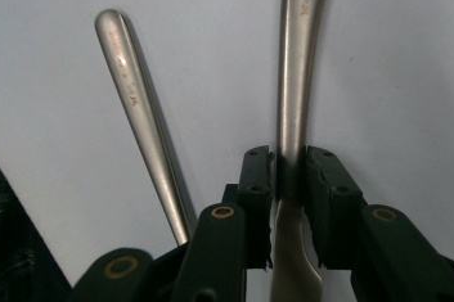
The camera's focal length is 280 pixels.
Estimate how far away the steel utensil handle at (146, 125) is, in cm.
11.0
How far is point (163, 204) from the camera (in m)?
0.112
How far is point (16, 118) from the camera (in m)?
0.115
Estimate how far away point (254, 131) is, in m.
0.109
